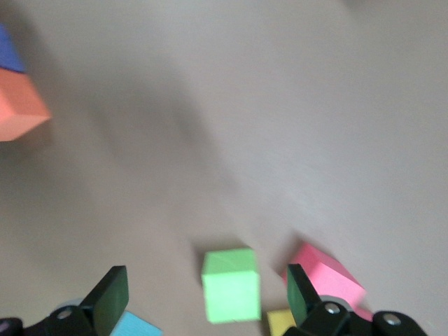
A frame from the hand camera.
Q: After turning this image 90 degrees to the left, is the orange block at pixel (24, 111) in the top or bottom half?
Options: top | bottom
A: bottom
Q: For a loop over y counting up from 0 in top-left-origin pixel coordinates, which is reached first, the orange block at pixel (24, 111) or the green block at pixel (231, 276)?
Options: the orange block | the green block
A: the orange block
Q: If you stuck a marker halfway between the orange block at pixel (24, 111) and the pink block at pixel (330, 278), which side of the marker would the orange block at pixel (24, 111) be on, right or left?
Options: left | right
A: left
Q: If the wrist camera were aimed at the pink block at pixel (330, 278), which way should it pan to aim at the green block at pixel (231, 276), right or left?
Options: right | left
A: left
